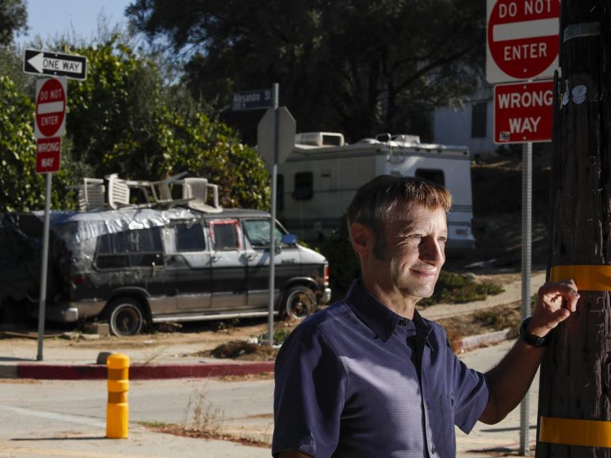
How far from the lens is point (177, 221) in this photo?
16.5 metres

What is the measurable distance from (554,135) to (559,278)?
19.7 inches

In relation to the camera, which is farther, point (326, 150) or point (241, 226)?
point (326, 150)

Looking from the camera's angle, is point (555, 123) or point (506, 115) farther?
point (506, 115)

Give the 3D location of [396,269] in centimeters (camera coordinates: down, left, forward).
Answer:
(11, -26, 288)

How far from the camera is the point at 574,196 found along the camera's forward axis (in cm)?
333

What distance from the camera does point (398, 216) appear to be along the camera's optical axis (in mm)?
2871

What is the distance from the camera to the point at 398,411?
273 cm

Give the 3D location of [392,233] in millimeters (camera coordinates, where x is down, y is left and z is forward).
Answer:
(13, -246, 2878)

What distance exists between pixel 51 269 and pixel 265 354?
3.99 meters

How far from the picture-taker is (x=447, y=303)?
18.8m

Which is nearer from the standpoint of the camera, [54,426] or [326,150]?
[54,426]

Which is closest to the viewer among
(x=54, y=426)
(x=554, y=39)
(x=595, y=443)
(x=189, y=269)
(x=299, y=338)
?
(x=299, y=338)

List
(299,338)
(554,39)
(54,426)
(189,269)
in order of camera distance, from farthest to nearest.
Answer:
1. (189,269)
2. (54,426)
3. (554,39)
4. (299,338)

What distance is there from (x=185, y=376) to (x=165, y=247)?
12.9ft

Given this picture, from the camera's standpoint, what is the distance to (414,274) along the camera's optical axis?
289 cm

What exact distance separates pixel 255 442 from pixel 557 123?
17.9 feet

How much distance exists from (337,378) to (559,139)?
1.29m

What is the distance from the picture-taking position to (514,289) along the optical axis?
19.9 meters

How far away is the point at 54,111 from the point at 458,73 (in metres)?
25.0

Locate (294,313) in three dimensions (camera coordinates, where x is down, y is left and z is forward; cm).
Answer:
(146, 20, 1750)

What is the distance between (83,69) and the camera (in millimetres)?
12608

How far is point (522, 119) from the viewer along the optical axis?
7.48 m
